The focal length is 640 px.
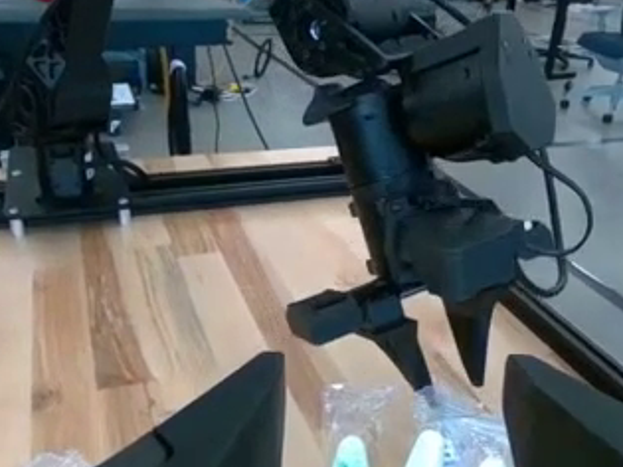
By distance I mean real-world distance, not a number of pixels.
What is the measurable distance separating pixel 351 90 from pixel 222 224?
13.75 inches

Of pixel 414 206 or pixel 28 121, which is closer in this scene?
pixel 414 206

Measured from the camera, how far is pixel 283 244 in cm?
67.9

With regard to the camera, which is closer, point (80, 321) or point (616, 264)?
point (80, 321)

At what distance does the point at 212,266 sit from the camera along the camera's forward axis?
63.1 centimetres

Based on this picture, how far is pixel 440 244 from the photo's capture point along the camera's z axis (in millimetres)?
362

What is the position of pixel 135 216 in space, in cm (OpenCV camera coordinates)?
(-19.4, -1.8, 72.2)

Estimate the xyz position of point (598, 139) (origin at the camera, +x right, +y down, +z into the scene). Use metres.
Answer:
(1.835, -0.600, 4.077)

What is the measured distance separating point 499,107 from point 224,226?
0.43 metres

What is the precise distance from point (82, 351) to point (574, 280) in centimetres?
230.1

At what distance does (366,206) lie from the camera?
0.40 meters

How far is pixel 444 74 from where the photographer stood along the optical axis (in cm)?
35.8

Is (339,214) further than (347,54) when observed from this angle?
Yes

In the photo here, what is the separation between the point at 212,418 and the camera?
0.08 meters

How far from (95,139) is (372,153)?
0.41m

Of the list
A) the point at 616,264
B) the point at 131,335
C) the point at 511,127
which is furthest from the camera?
the point at 616,264

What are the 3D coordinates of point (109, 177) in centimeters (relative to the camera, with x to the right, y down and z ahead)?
(-22.2, -6.1, 72.2)

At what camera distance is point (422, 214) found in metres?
0.39

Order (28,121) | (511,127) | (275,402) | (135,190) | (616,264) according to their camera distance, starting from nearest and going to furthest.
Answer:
(275,402)
(511,127)
(28,121)
(135,190)
(616,264)

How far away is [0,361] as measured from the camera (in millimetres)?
483

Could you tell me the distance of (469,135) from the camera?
1.142 feet

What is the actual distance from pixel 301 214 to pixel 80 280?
261mm

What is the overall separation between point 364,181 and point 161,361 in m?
0.22
